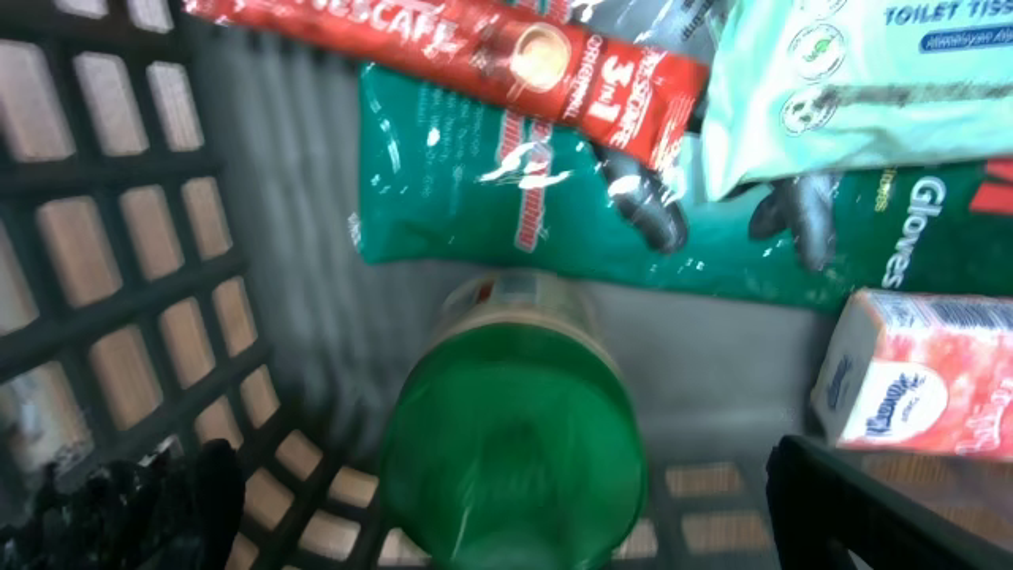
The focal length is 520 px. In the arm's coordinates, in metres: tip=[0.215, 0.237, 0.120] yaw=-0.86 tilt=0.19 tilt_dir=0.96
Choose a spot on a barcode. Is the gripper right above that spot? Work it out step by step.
Barcode: pixel (961, 314)
Going straight down, the gripper lands at: (508, 408)
Error right in the picture ≈ 0.139 m
Error up in the picture ≈ 0.008 m
Picture right, in the arm's axes = (cos(yaw), sin(yaw)) = (cos(-0.86), sin(-0.86)) = (0.652, -0.758)
Picture up, in the arm's axes = (-sin(yaw), cos(yaw)) = (0.758, 0.652)
Move = error right · picture right + error up · picture up = 0.139 · (0.652, -0.758) + 0.008 · (0.758, 0.652) = (0.097, -0.100) m
Target = tip + move = (0.215, 0.237) + (0.097, -0.100) = (0.312, 0.137) m
Distance to move = √(0.097² + (-0.100)²) = 0.139 m
Lined up (within 0.02 m)? 0.139 ≥ 0.02, so no
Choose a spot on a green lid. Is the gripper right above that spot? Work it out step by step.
Green lid: pixel (515, 466)
Going straight down, the gripper lands at: (508, 408)
Error right in the picture ≈ 0.002 m
Error up in the picture ≈ -0.015 m
Picture right, in the arm's axes = (cos(yaw), sin(yaw)) = (cos(-0.86), sin(-0.86)) = (0.652, -0.758)
Picture up, in the arm's axes = (-sin(yaw), cos(yaw)) = (0.758, 0.652)
Move = error right · picture right + error up · picture up = 0.002 · (0.652, -0.758) + (-0.015) · (0.758, 0.652) = (-0.010, -0.011) m
Target = tip + move = (0.215, 0.237) + (-0.010, -0.011) = (0.205, 0.226) m
Distance to move = √((-0.010)² + (-0.011)²) = 0.015 m
Lined up (within 0.02 m)? 0.015 < 0.02, so yes
